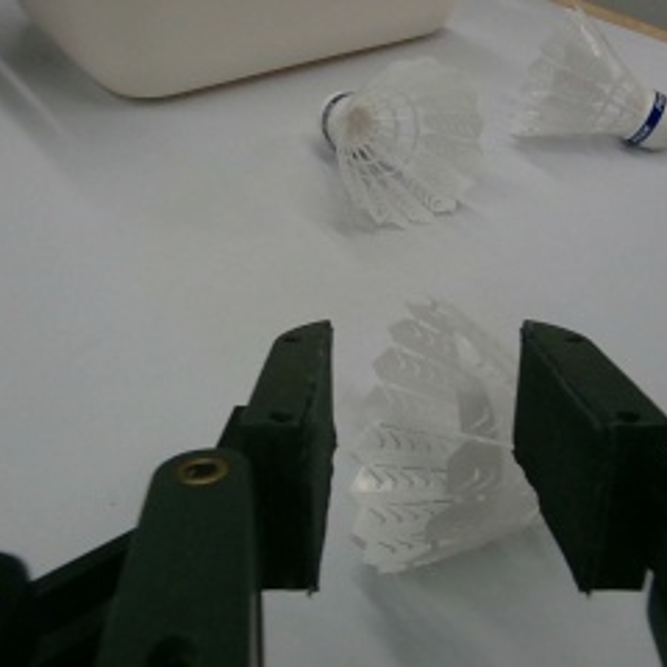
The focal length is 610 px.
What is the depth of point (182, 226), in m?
0.237
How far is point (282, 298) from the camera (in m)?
0.212
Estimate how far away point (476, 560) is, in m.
0.149
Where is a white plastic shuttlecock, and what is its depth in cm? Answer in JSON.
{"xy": [409, 187], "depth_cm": 26.5}
